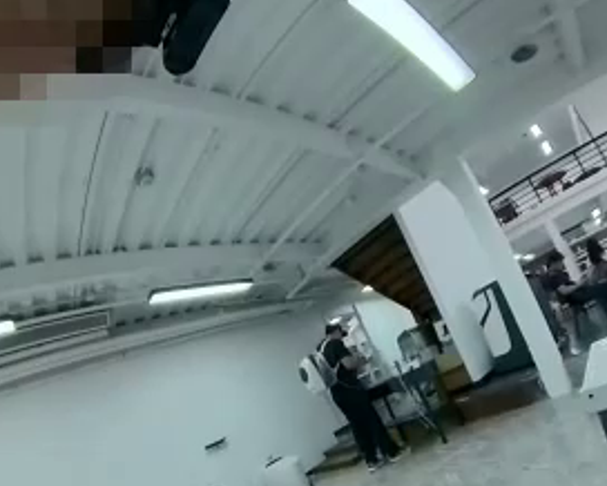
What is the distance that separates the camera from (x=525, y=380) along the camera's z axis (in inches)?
100.84

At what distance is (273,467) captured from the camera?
362.0 cm

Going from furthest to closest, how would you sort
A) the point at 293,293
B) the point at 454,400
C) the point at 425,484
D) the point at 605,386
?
the point at 293,293, the point at 454,400, the point at 425,484, the point at 605,386

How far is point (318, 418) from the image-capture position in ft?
15.320

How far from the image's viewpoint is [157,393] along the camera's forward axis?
394.7cm

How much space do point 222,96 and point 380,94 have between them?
1.139m

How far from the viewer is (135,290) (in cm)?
372.6

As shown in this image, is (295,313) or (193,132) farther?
(295,313)

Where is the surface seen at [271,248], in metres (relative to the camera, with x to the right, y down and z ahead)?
(-0.348, 0.057, 3.869)

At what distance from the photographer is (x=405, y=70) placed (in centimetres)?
242.1

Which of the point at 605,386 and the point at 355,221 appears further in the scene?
the point at 355,221

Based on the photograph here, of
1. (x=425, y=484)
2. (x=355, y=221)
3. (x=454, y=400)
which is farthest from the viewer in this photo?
(x=355, y=221)

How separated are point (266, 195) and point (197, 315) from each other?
2188 mm

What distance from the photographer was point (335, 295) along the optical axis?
5881 millimetres

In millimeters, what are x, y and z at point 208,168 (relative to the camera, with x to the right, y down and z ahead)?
(-712, -564, 2748)

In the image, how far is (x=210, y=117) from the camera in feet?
7.001

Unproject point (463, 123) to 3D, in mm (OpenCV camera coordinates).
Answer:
(1465, -1259, 3167)

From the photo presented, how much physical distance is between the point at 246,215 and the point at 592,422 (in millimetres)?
3442

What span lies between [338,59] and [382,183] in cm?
181.4

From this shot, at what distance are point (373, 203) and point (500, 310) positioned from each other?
1.876m

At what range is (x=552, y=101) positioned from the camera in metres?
2.566

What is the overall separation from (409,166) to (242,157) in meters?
1.636

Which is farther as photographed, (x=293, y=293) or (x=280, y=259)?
(x=293, y=293)
